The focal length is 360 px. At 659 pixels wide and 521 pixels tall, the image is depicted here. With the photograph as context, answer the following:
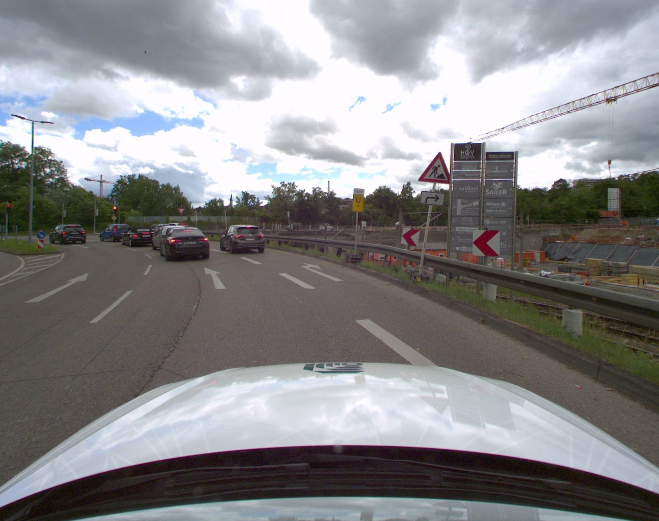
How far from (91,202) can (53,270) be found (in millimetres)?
49569

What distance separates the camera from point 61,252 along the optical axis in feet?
72.9

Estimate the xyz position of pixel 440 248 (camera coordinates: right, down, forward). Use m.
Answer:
(21.28, -2.41, 69.87)

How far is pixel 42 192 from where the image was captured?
58.2 m

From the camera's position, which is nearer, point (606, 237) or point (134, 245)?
point (134, 245)

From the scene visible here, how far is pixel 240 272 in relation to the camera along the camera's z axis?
11.9 m

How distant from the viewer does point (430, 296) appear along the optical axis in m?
7.59

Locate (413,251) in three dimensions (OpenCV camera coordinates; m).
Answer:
(14.30, -1.59, 62.02)

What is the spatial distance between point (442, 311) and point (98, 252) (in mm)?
21980

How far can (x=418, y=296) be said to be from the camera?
25.3 feet

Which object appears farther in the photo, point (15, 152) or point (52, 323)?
point (15, 152)

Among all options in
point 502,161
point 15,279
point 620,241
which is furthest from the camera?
point 620,241

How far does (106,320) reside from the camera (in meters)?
6.14

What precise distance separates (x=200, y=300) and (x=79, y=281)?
17.5 feet

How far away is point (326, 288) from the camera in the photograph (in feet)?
29.0

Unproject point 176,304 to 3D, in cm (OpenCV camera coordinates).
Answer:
(-299, 83, 723)

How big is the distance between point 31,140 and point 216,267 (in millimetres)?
19483

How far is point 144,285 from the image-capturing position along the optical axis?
9656 mm

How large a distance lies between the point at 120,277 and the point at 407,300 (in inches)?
350

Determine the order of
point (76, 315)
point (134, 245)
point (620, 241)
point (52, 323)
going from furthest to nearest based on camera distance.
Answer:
1. point (620, 241)
2. point (134, 245)
3. point (76, 315)
4. point (52, 323)

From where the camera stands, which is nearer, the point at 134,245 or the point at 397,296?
the point at 397,296

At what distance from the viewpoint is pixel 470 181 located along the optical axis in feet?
27.1

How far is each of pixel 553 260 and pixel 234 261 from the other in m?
73.0
